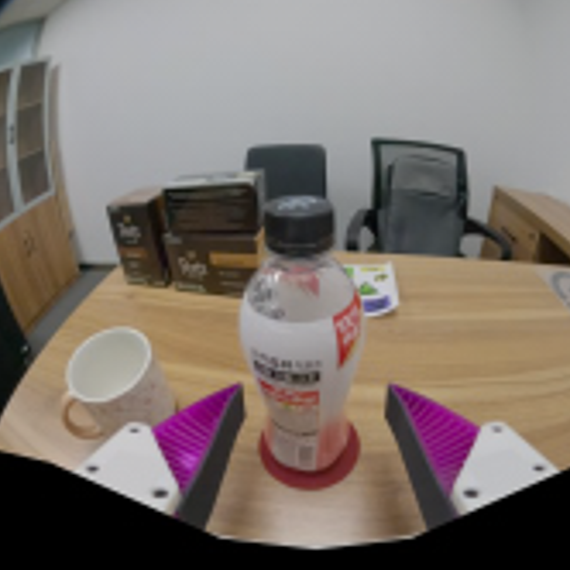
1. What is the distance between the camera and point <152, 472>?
Approximately 0.07 m.
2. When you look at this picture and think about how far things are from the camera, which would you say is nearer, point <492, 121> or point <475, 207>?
Point <492, 121>.
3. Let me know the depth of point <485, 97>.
Approximately 1.10 m.
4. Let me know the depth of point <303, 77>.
Approximately 1.26 m.
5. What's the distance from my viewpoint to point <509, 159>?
Approximately 1.25 m.
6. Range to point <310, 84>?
Approximately 1.27 m.
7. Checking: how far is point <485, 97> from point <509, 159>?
Approximately 0.39 m.
